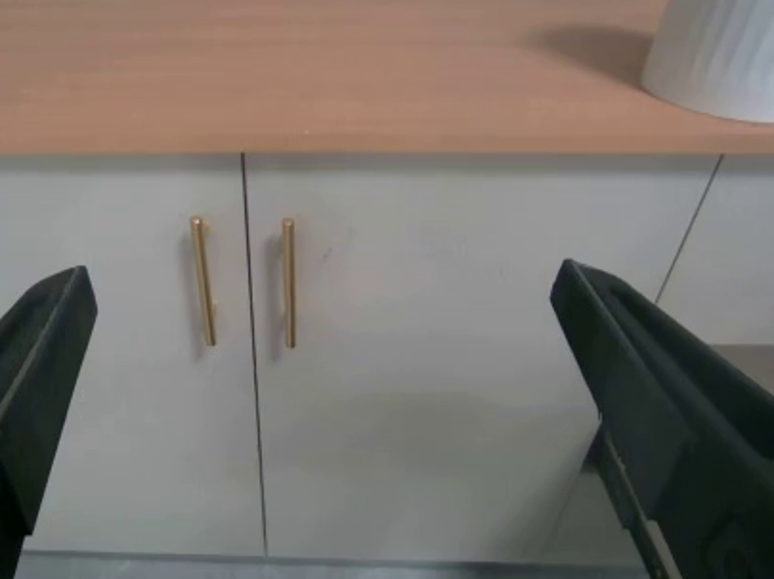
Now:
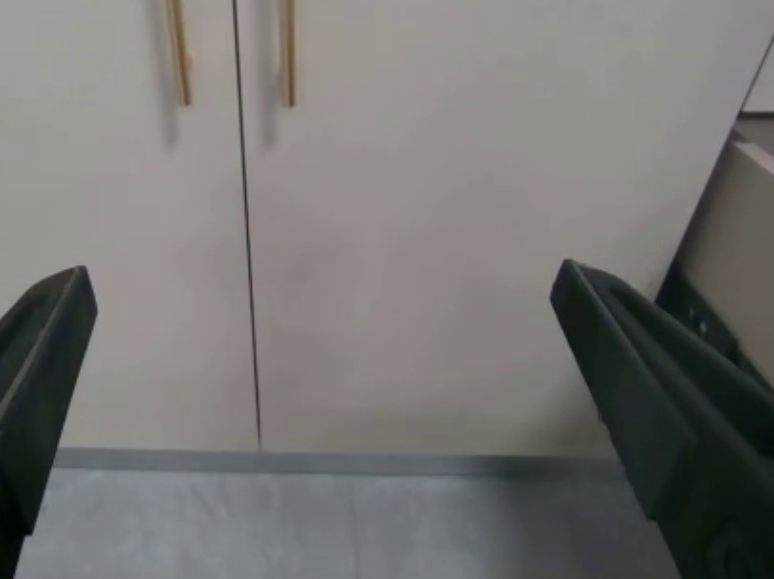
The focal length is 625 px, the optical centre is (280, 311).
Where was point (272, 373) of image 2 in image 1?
[276, 503]
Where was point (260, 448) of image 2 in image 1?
[266, 553]
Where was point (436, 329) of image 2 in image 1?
[410, 476]
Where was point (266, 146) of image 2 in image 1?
[273, 360]
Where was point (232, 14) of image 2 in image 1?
[247, 282]
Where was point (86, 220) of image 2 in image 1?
[129, 403]
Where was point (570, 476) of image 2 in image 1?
[531, 568]
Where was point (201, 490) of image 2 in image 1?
[216, 578]
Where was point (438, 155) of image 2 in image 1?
[408, 367]
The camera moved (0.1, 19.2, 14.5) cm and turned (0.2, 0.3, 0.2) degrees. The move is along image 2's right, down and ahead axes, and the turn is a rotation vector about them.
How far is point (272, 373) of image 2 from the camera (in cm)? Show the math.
Match in image 1: (276, 503)
Lens distortion: small
With the camera's turn undone = (276, 503) rotated by (-0.2, -0.3, -0.2) degrees = (273, 505)
Shift in y = 505 − 373 = 132 px
Pixels from centre = 505 − 311 = 194 px
Depth = (focal length × move down − pixels from centre × move ahead) ÷ shift = (625 × 19.2 − 194 × 14.5) ÷ 132 = (12000 − 2813) ÷ 132 = 9187 ÷ 132 = 69.6 cm
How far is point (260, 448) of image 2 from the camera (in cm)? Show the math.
Match in image 1: (266, 553)
Lens distortion: small
With the camera's turn undone = (266, 553) rotated by (-0.2, -0.3, -0.2) degrees = (264, 556)
Shift in y = 556 − 448 = 108 px
Pixels from centre = 556 − 311 = 245 px
Depth = (focal length × move down − pixels from centre × move ahead) ÷ shift = (625 × 19.2 − 245 × 14.5) ÷ 108 = (12000 − 3552.5) ÷ 108 = 8447.5 ÷ 108 = 78.2 cm
